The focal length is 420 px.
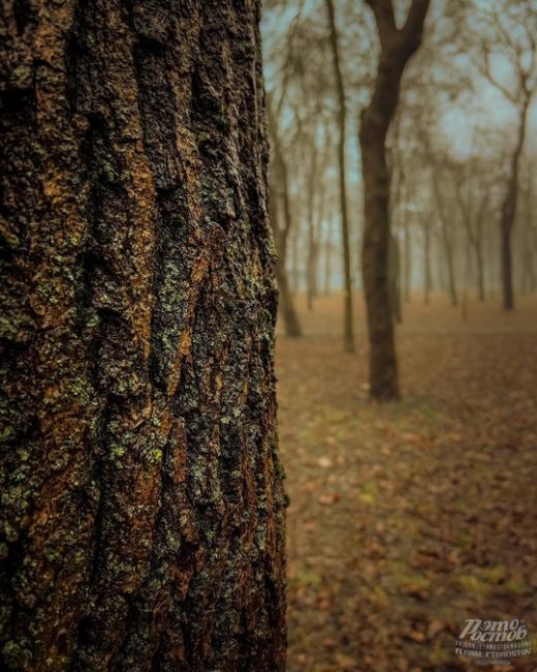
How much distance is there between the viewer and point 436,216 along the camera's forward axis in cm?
3978

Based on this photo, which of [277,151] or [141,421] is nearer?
[141,421]

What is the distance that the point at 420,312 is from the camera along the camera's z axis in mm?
23641

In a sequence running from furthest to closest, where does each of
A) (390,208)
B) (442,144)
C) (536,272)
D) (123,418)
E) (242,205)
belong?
(536,272)
(442,144)
(390,208)
(242,205)
(123,418)

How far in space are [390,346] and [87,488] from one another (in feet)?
22.4

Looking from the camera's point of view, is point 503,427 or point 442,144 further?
point 442,144

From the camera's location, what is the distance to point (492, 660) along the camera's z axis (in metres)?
2.52

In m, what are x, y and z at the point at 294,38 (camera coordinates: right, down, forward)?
(0.62, -6.97, 9.91)

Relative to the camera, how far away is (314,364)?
34.2ft

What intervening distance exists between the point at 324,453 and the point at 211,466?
483 cm

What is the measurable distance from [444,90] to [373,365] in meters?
12.3

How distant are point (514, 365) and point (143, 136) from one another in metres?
11.0

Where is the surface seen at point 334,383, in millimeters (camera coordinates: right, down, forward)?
(1364, 978, 8781)

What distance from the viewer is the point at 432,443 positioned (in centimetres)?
586

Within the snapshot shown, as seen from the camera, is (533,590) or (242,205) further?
(533,590)

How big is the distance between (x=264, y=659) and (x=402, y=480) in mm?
4080

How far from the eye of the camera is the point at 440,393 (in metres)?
8.00

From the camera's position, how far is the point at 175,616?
100 centimetres

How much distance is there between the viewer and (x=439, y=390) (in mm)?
8188

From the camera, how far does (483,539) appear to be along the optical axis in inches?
148

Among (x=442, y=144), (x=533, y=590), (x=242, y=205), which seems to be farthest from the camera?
(x=442, y=144)

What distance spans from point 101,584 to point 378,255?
22.5ft

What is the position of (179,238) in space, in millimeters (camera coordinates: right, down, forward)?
(-214, -233, 1009)
